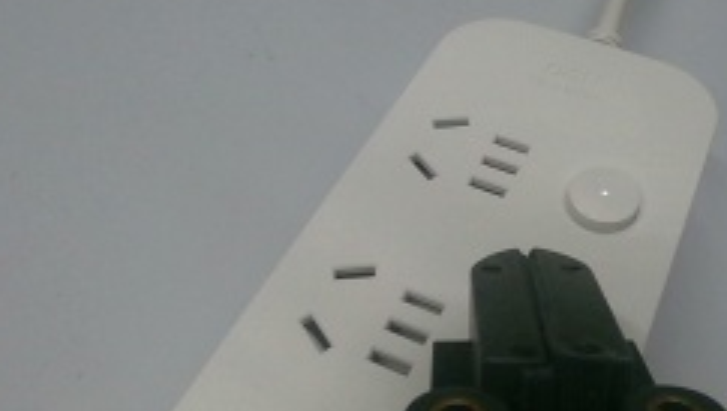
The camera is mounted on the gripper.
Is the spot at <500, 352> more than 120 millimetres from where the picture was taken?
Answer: no
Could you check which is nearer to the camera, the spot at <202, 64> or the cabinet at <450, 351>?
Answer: not in frame
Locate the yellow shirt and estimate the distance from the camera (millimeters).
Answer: not in this picture
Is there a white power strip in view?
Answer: yes
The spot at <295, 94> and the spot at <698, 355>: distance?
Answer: 131 millimetres
